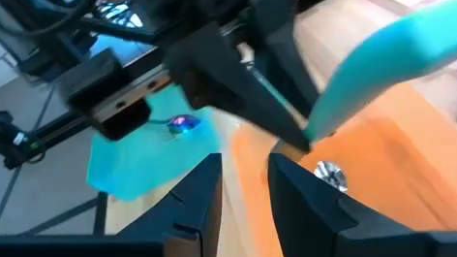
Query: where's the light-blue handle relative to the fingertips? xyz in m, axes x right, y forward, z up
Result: (0.033, -0.043, 0.034)
